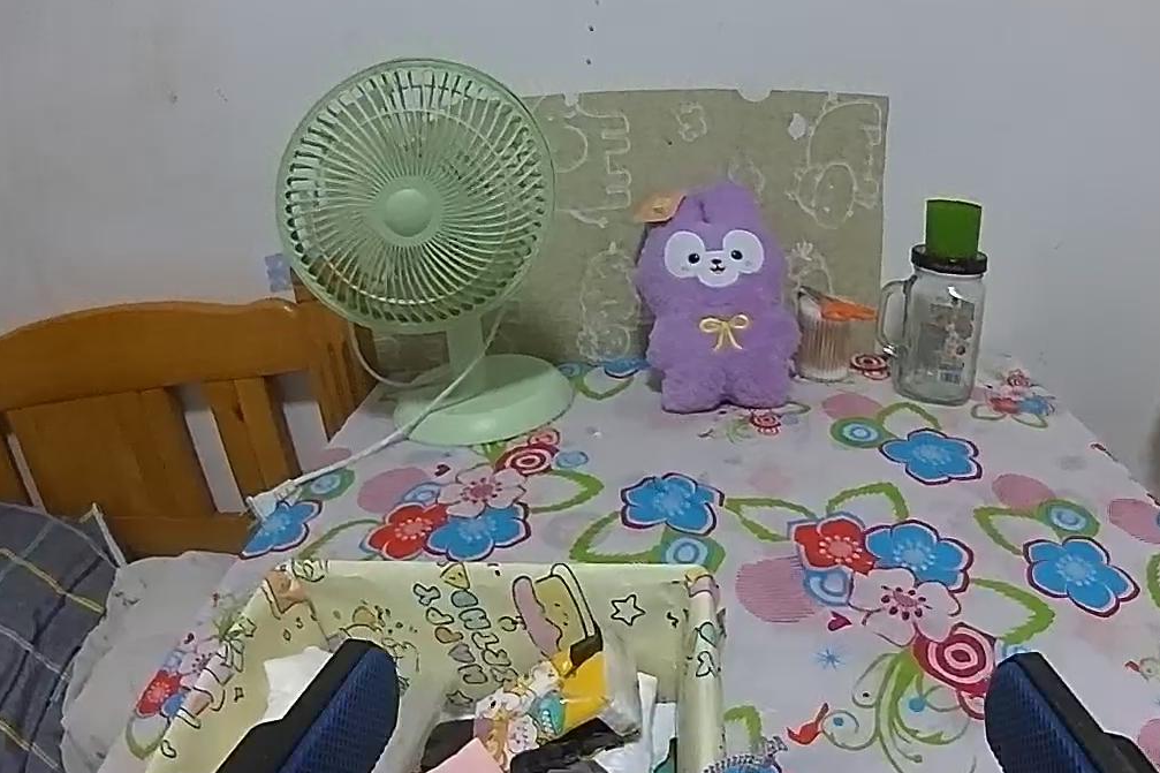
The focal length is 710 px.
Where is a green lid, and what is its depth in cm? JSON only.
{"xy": [953, 227], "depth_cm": 58.1}
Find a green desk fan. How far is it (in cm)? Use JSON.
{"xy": [421, 227], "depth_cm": 46.7}
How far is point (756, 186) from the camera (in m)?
0.691
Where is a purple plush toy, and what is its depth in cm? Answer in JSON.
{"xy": [713, 296], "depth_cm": 62.1}
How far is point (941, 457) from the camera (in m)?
0.553
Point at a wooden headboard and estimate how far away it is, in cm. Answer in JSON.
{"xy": [127, 389], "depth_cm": 70.0}
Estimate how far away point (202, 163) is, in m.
0.622
